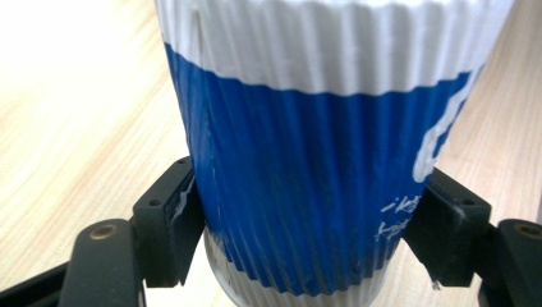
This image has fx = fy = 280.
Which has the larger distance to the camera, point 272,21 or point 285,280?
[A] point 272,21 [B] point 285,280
[B]

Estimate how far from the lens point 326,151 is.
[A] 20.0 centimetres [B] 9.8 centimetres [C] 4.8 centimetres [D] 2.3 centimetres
[C]

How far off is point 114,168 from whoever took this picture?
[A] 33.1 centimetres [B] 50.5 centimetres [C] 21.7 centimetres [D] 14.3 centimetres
[C]

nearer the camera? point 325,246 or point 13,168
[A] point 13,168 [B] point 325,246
[B]

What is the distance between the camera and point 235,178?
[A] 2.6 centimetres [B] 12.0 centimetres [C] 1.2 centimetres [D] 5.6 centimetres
[D]

